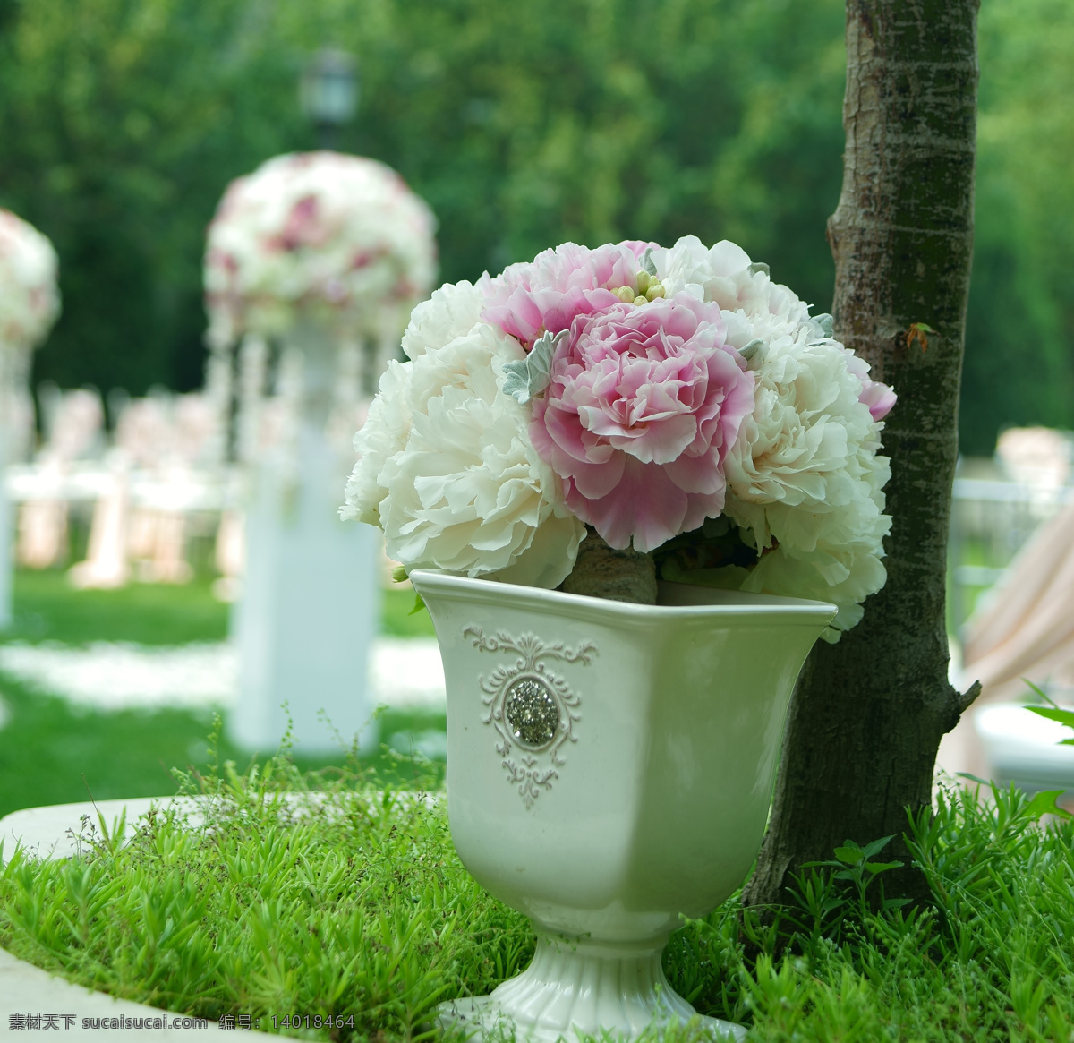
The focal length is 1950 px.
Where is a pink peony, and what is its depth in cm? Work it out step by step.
Location: (643, 418)
Opposite edges: (619, 547), (665, 300)
Apparent size = √((665 − 619)² + (547 − 300)²) = 251 px
Real size ≈ 12.0 cm
Depth = focal length × real size / apparent size = 1950 × 12.0 / 251 = 93.2 cm
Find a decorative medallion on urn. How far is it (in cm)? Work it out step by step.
Location: (530, 705)
Opposite edges: (523, 635), (532, 805)
Apparent size = √((532 − 523)² + (805 − 635)²) = 170 px
Real size ≈ 8.3 cm
Depth = focal length × real size / apparent size = 1950 × 8.3 / 170 = 95.2 cm
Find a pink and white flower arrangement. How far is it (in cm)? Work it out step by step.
Location: (629, 430)
Opposite edges: (371, 408), (879, 447)
Apparent size = √((879 − 371)² + (447 − 408)²) = 509 px
Real size ≈ 25.0 cm
Depth = focal length × real size / apparent size = 1950 × 25.0 / 509 = 95.8 cm
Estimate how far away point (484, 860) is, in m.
0.985
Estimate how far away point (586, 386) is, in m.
0.926
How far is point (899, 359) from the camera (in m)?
1.122
